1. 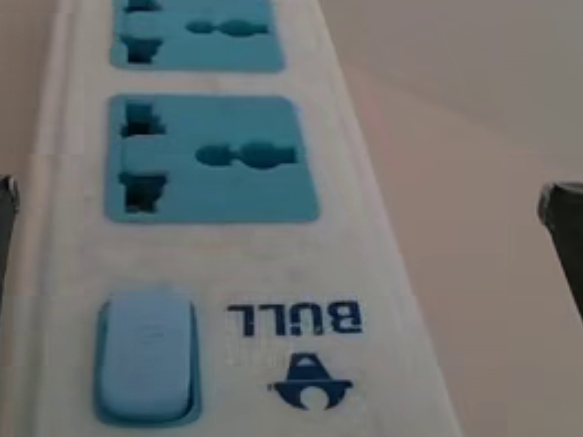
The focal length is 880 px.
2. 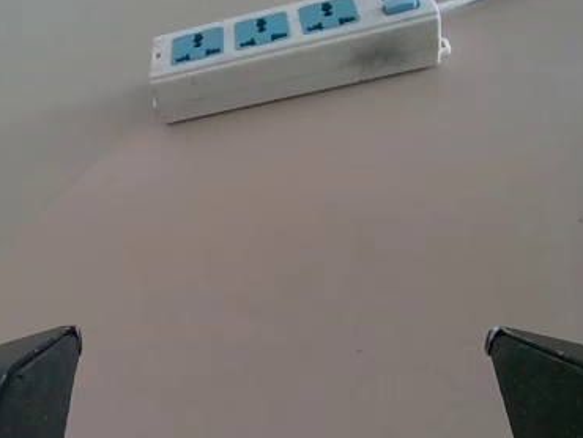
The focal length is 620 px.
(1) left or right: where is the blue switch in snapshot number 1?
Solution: Left.
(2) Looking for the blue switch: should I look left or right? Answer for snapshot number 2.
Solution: Right.
